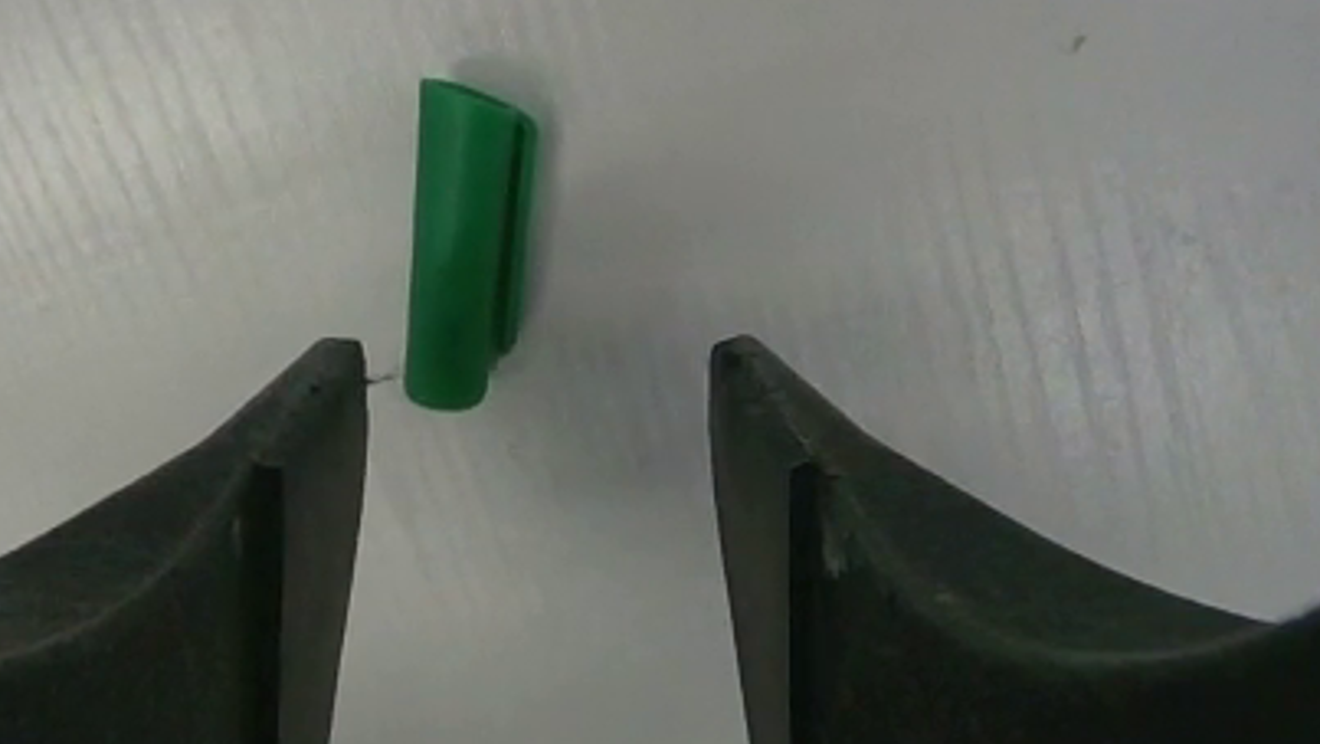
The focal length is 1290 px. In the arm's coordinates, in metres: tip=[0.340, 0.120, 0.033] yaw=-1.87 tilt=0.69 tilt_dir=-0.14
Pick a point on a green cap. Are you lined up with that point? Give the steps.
Green cap: pixel (476, 162)
Spot straight below the gripper: (556, 318)
Gap right in the picture: about -0.009 m
Gap up in the picture: about 0.021 m
Picture right, in the arm's axes = (cos(yaw), sin(yaw)) = (cos(-1.87), sin(-1.87)) = (-0.295, -0.956)
Picture up, in the arm's axes = (-sin(yaw), cos(yaw)) = (0.956, -0.295)
Move = gap right * picture right + gap up * picture up = -0.009 * (-0.295, -0.956) + 0.021 * (0.956, -0.295) = (0.023, 0.002) m
New position = tip + move = (0.340, 0.120) + (0.023, 0.002) = (0.363, 0.122) m
Distance to move = sqrt(0.023^2 + 0.002^2) = 0.023 m
Lined up (within 0.02 m)? 0.023 >= 0.02, so no
